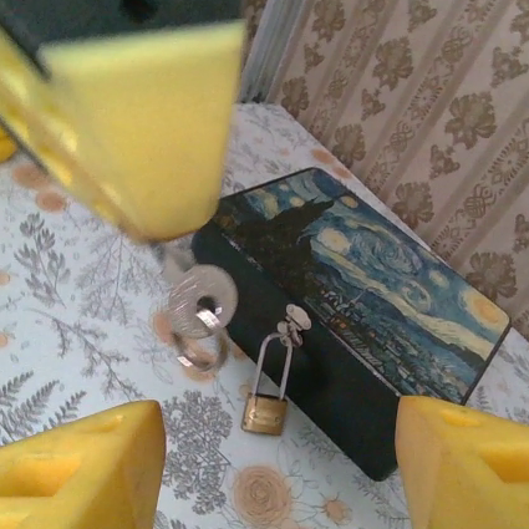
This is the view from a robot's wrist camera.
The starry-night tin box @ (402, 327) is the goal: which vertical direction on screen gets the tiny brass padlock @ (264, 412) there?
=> Up
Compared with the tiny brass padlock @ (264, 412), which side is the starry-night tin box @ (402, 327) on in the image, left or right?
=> Right
